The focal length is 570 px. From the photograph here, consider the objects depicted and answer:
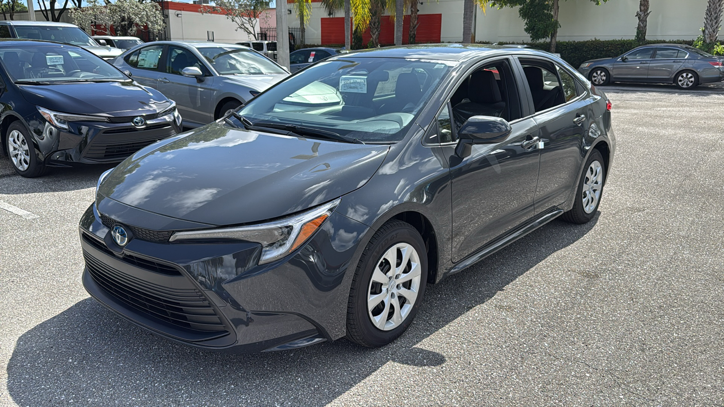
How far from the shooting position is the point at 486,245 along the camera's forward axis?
12.6 feet

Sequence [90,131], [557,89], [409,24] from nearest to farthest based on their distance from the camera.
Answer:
[557,89]
[90,131]
[409,24]

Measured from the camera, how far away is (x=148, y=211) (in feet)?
9.00

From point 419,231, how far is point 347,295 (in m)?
0.71

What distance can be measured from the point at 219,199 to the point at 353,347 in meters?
1.10

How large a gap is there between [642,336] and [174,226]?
8.68ft

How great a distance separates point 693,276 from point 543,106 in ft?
5.38

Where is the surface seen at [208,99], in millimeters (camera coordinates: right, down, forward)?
(-2303, -1557, 8523)

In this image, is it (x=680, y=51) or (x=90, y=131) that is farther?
(x=680, y=51)

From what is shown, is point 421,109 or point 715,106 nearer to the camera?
point 421,109

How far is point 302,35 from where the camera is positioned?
35.9 metres

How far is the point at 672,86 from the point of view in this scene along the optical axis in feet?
62.3

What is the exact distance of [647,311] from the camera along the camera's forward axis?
3.58 m

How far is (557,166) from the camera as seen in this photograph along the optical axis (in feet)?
14.4

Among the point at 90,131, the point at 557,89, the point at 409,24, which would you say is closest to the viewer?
the point at 557,89

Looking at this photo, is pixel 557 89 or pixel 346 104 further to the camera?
pixel 557 89

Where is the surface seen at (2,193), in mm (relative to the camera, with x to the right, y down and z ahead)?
(-3767, -102, 5957)

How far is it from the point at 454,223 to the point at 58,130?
4.82 metres

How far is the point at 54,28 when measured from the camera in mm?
12812

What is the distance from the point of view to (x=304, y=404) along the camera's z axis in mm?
2633

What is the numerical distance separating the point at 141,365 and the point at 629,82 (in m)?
19.6

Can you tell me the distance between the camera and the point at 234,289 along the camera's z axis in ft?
8.29

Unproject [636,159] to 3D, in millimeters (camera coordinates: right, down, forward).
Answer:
(3817, -606, 7895)
